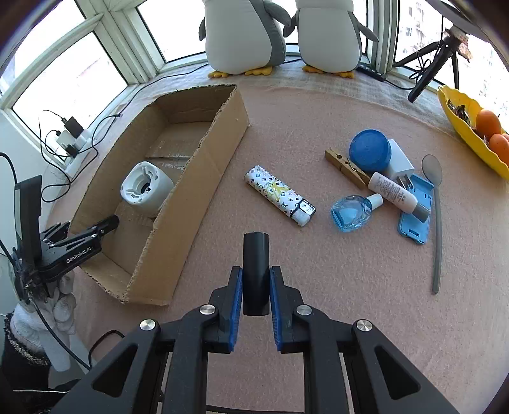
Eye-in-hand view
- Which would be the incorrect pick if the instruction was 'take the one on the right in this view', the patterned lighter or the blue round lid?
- the patterned lighter
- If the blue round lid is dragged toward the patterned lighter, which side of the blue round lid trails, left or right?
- right
